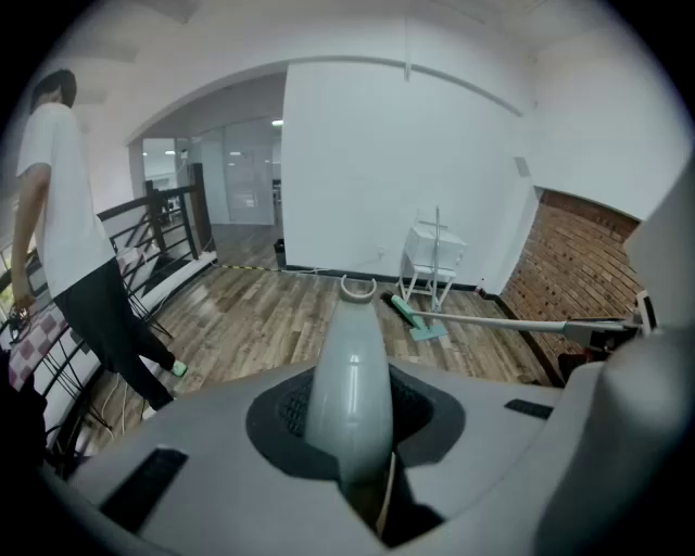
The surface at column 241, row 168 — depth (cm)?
271.7 cm.
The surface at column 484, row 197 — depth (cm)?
127.6 cm.
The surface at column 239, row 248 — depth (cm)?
226.0 cm.
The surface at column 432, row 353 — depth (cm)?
108.1 cm.
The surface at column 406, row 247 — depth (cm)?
154.6 cm.
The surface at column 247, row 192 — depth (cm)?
298.4 cm.
